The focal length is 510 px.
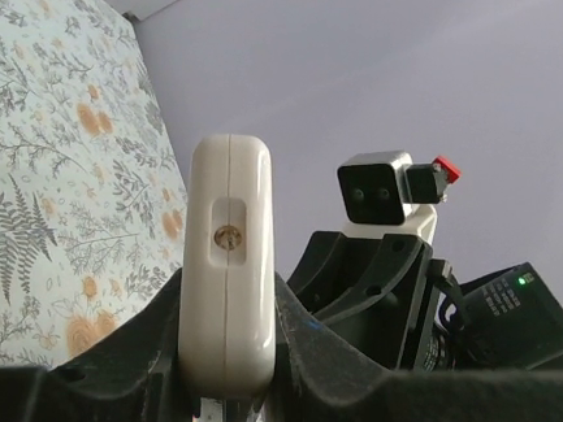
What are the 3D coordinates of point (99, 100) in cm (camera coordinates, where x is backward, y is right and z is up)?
(-60.1, -22.0, 13.4)

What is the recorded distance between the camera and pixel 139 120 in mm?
706

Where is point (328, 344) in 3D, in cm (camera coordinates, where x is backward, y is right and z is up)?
(-9.0, 0.8, -2.4)

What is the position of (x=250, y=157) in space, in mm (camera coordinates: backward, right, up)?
(-103, -6, 11)

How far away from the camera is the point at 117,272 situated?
1.638 ft

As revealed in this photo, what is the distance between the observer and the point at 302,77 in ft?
2.689

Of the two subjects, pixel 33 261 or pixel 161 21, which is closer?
pixel 33 261

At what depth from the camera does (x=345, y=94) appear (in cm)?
80.5

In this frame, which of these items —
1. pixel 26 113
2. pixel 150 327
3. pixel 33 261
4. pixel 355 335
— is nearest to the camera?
pixel 150 327

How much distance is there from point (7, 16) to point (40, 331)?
0.311 m

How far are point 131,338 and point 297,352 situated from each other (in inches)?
1.17

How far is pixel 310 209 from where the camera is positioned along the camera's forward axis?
31.57 inches

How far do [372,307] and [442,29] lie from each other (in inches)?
25.32

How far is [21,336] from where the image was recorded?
0.340 metres

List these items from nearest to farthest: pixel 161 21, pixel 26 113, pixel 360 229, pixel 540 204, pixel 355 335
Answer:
pixel 355 335 → pixel 360 229 → pixel 26 113 → pixel 540 204 → pixel 161 21

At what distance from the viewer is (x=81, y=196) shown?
1.585 ft

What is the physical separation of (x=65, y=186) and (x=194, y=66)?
45.2cm

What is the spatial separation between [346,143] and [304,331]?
721mm

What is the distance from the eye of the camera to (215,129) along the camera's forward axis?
84.0cm

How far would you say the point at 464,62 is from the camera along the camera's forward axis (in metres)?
0.775

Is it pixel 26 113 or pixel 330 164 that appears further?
pixel 330 164

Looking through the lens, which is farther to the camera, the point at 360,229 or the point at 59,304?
the point at 59,304

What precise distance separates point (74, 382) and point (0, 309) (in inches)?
12.26
